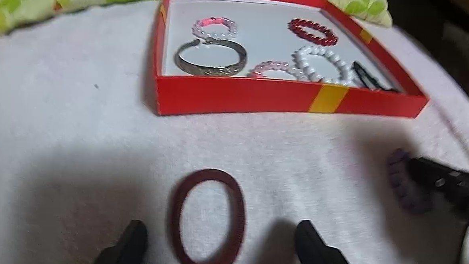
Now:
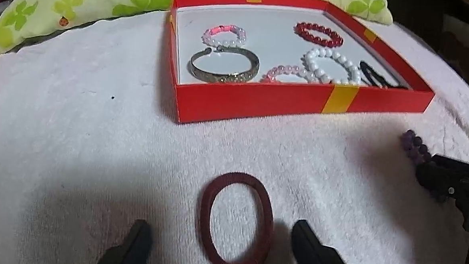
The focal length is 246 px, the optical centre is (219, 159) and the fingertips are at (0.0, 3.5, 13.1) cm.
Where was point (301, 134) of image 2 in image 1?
[284, 133]
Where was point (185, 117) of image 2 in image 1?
[165, 109]
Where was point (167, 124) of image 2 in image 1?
[148, 116]
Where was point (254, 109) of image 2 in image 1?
[237, 105]
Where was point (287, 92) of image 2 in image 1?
[273, 88]
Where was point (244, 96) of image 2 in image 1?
[228, 90]
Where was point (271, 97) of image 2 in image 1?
[256, 93]
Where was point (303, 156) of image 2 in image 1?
[284, 156]
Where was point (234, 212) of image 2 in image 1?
[207, 210]
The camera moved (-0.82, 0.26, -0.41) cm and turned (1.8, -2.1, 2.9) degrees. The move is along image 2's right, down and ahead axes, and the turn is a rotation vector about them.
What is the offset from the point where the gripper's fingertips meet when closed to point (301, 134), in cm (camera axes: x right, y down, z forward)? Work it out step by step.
Match in image 1: (284, 133)
Lens distortion: small
Without the rotation = (284, 133) rotated by (-1.8, 2.1, -2.9) degrees = (292, 137)
Disparity in x = 292 - 301 = -9 px, too small to triangulate
Depth ≈ 17.0 cm
Right of the camera ≈ 5.9 cm
Down from the camera ≈ -1.8 cm
From the fingertips = (right, down, depth) - fingertips = (5.9, -1.8, 17.0) - (0.0, 3.5, 13.1) = (5.9, -5.3, 3.9) cm
If I closed now, would that point be between the fingertips? no
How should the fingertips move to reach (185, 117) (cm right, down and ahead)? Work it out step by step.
Match in image 1: (165, 109)
Lens distortion: small
Without the rotation = (165, 109) rotated by (-1.8, 2.1, -2.9) degrees = (172, 120)
Disparity in x = 172 - 185 = -13 px
Pixels from centre = 172 - 219 = -47 px
Depth = (focal length × move right - pixels from centre × move ahead) / disparity = (246 × (-0.82) - (-47) × (-0.41)) / (-13) = (-201.72 - 19.27) / (-13) = -220.99 / (-13) = 17.0 cm
Right of the camera = (x - centre x) × depth / focal length = (185 - 219) × 17.0 / 246 = -2.3 cm
Down from the camera = (y - centre y) × depth / focal length = (117 - 159) × 17.0 / 246 = -2.9 cm
From the fingertips = (right, down, depth) - fingertips = (-2.3, -2.9, 17.0) - (0.0, 3.5, 13.1) = (-2.3, -6.4, 3.9) cm
If I closed now, would that point be between the fingertips? no
